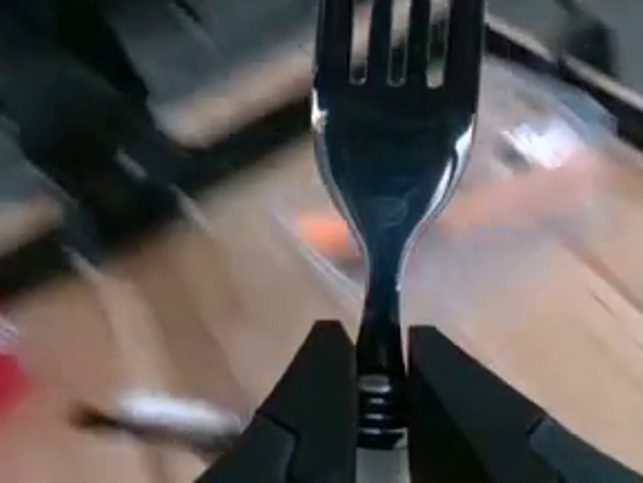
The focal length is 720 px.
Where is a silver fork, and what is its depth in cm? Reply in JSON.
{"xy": [392, 121], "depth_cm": 9.4}
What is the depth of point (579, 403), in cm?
39.2
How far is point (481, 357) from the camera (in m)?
0.436
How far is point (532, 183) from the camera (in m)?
0.467
